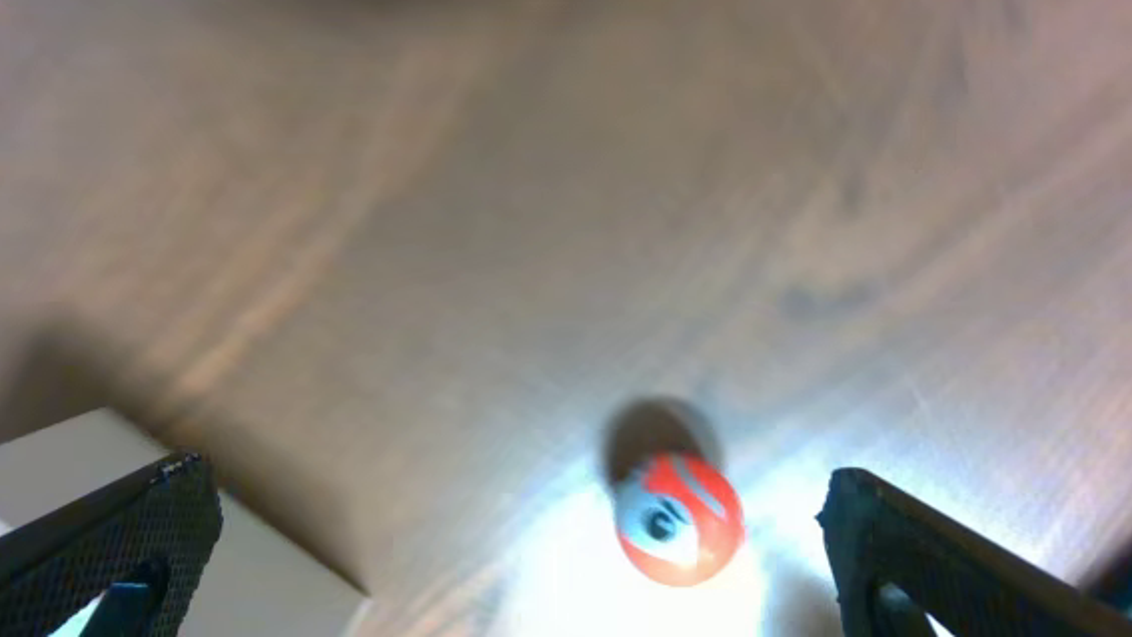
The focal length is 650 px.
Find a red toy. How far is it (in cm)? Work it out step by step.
Position in the image: (677, 508)
Endpoints: (631, 560), (724, 479)
Apparent size = √((724 − 631)² + (560 − 479)²) = 123 px
True size ≈ 5.4 cm
Depth = focal length × true size / apparent size = 650 × 5.4 / 123 = 28.5 cm
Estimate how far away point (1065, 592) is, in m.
0.060
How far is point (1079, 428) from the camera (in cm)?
30.5
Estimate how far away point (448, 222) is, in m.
0.335
